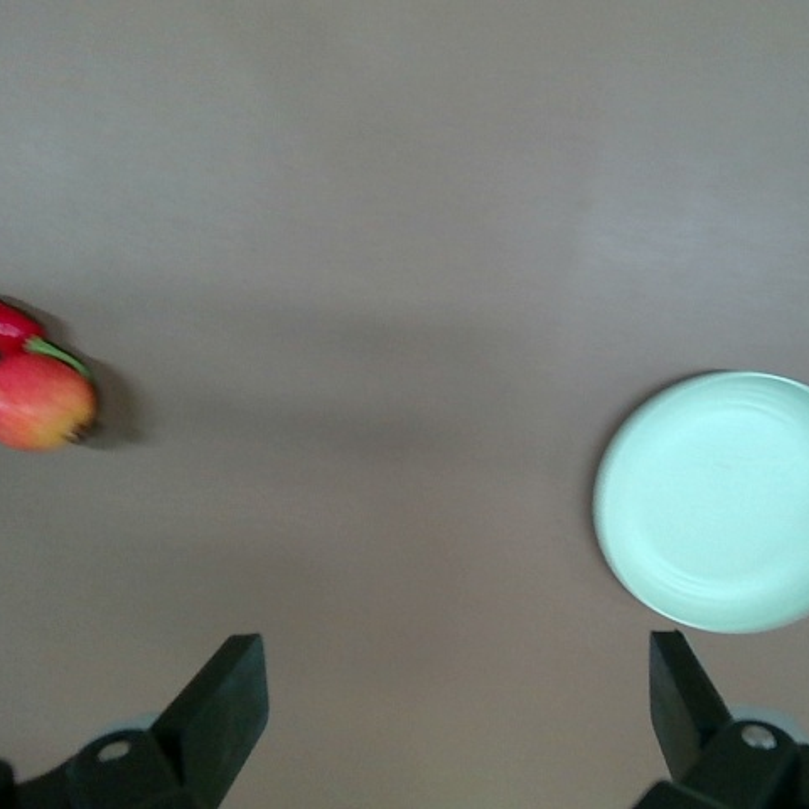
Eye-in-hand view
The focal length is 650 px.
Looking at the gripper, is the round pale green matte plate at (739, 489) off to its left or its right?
right
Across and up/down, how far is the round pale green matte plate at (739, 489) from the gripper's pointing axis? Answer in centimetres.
right 21.5cm and down 5.4cm
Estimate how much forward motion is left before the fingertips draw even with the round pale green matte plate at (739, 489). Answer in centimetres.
38.0cm
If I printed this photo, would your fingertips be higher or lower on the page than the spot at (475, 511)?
lower
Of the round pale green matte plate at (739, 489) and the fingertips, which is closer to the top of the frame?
the round pale green matte plate at (739, 489)
